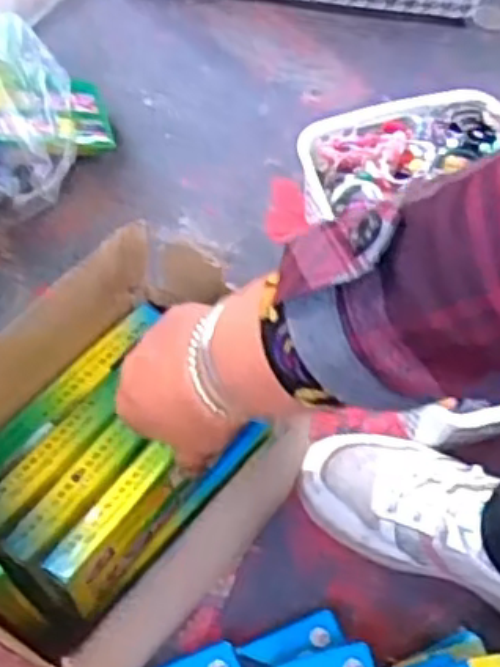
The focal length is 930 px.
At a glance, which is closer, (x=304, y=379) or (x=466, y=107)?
(x=304, y=379)

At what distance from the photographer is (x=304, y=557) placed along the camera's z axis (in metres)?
0.705

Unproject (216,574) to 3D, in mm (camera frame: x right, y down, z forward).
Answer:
(-25, 178, 688)

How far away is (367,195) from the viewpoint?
2.465ft

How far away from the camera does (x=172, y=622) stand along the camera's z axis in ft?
2.187

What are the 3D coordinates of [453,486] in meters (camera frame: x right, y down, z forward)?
(0.144, 0.108, 0.657)

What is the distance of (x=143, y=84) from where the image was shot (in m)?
0.947

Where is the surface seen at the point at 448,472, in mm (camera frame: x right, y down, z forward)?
(142, 99, 665)

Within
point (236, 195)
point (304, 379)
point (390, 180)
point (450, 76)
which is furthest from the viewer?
point (450, 76)

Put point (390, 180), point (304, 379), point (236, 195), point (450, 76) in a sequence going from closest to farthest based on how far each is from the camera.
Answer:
point (304, 379), point (390, 180), point (236, 195), point (450, 76)

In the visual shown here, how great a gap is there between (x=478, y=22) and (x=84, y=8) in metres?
0.429

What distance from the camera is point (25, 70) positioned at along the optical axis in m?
0.810

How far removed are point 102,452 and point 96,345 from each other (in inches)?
3.03

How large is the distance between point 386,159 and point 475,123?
0.321 feet

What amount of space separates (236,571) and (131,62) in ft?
1.767

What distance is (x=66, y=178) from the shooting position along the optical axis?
2.767 feet

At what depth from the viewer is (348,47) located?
0.989 m

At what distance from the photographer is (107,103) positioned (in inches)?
36.35

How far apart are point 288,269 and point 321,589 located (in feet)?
1.224

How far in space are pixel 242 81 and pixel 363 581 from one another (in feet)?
1.702

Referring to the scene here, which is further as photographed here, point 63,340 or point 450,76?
point 450,76

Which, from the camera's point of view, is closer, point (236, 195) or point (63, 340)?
point (63, 340)

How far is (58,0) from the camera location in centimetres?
100.3
